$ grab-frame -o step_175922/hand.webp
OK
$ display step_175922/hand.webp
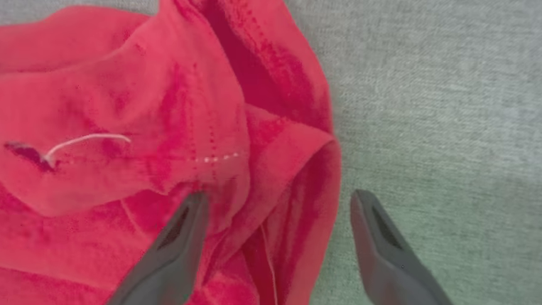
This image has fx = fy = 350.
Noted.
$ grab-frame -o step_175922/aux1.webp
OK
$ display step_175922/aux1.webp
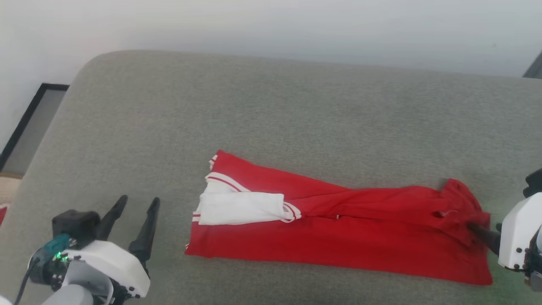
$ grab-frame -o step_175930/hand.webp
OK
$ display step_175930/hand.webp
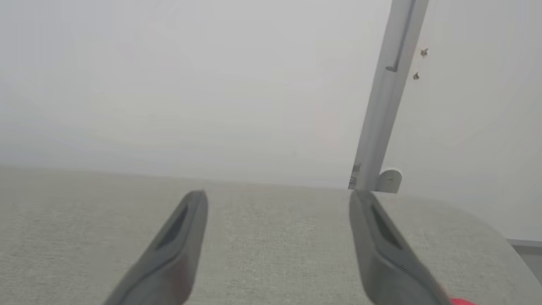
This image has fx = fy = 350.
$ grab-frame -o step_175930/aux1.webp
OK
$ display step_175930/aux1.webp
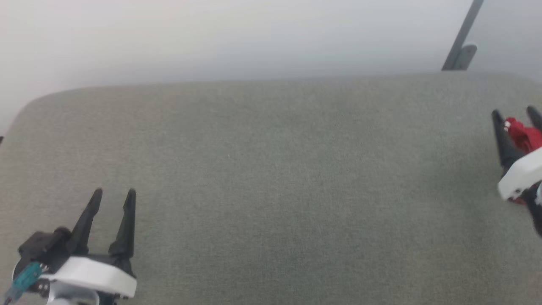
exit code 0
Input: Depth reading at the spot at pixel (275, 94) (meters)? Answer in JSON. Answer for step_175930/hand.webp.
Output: {"result_m": 0.525}
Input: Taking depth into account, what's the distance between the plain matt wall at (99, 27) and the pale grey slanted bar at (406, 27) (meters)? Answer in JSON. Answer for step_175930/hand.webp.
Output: {"result_m": 0.423}
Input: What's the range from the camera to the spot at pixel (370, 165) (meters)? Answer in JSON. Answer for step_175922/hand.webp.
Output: {"result_m": 0.121}
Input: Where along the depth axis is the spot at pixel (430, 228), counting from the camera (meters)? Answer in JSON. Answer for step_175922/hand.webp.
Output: {"result_m": 0.119}
